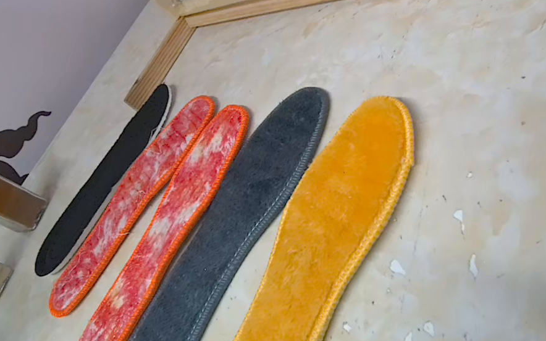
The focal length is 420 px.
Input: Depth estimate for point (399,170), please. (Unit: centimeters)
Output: roughly 24.6 cm
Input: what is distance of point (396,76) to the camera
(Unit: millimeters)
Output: roughly 303 mm
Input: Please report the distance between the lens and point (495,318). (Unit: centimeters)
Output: roughly 18.3 cm
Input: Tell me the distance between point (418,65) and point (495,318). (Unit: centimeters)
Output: roughly 17.6 cm
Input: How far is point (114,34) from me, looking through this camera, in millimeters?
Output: roughly 818 mm
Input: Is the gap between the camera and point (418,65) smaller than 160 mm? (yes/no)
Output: no
